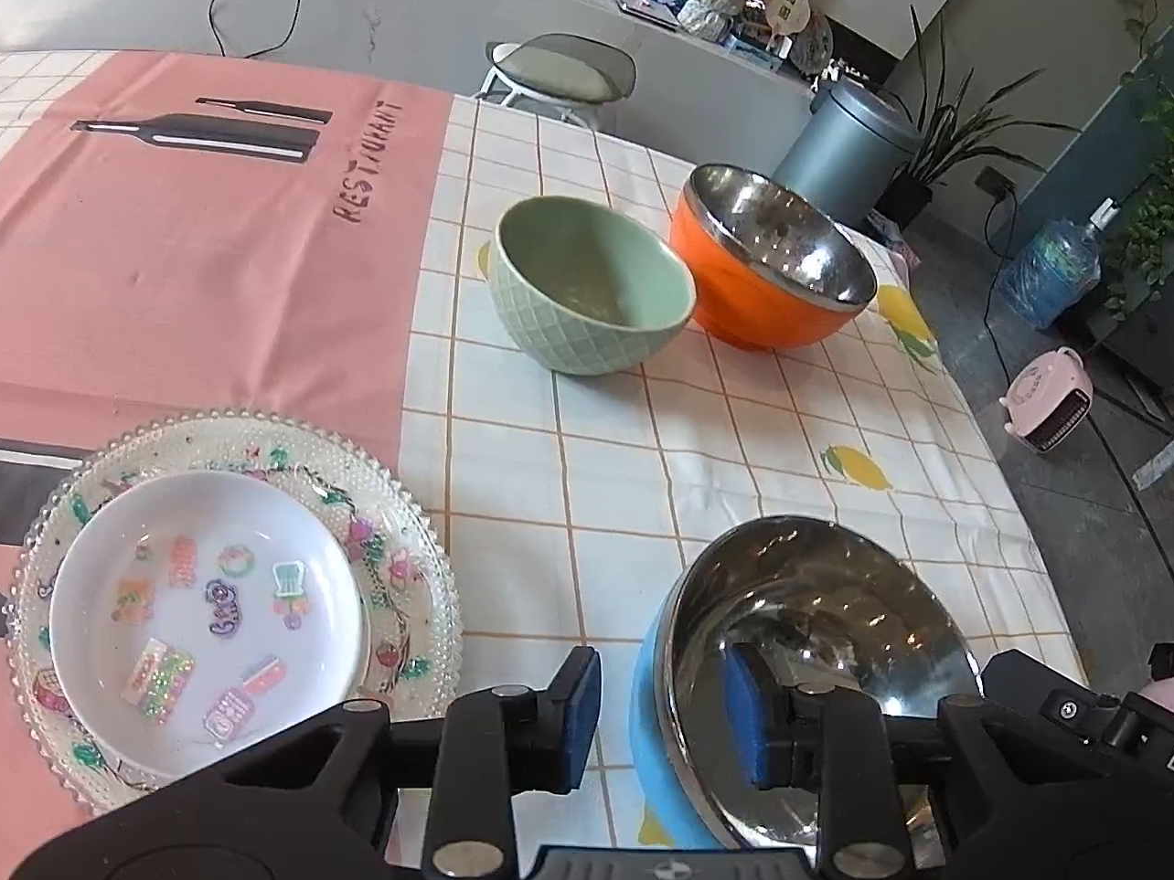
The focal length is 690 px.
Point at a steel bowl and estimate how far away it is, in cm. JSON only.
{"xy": [776, 274], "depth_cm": 32.7}
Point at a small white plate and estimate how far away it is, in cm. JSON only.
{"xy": [187, 645], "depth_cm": 15.9}
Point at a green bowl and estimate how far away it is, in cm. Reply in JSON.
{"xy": [588, 291], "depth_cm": 33.4}
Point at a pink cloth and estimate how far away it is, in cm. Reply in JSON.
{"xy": [116, 282], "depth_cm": 22.0}
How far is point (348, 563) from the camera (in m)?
0.189
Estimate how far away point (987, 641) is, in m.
0.353
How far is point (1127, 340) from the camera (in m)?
2.290
